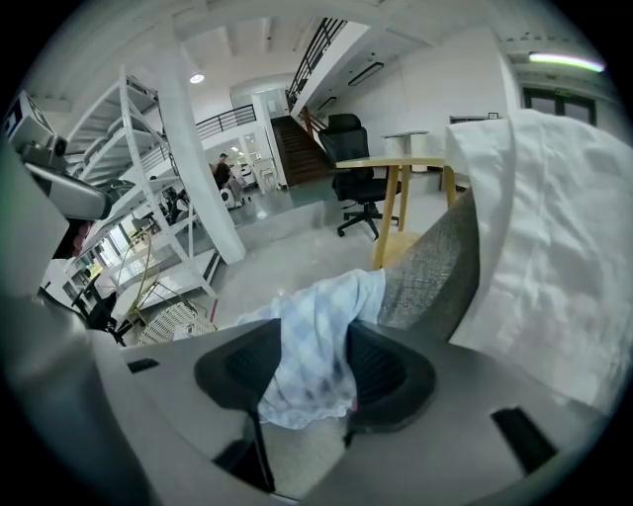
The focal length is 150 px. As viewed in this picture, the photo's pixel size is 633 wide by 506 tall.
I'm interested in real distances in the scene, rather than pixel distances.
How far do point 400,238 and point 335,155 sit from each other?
992mm

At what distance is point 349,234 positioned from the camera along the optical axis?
1465 millimetres

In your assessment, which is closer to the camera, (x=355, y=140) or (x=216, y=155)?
(x=355, y=140)

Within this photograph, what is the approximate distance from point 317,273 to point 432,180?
2.477 m

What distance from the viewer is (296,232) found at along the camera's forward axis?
1745mm

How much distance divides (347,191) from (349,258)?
0.562 m

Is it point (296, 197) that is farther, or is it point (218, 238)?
point (296, 197)

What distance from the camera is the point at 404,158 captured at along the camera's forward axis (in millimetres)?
261

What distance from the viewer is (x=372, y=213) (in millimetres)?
1407

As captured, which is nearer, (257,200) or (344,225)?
(344,225)

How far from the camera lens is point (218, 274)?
138.8 cm

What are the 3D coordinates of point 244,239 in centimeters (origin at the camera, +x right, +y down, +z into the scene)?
(-81.7, -11.9, 159.0)

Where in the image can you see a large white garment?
(554, 248)

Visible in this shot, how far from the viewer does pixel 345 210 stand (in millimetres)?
1791

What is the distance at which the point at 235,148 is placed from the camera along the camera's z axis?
204.48 inches

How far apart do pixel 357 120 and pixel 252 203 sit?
2161 millimetres

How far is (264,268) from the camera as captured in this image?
130.6cm

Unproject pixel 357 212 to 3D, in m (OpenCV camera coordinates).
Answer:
(0.436, -0.400, 1.545)
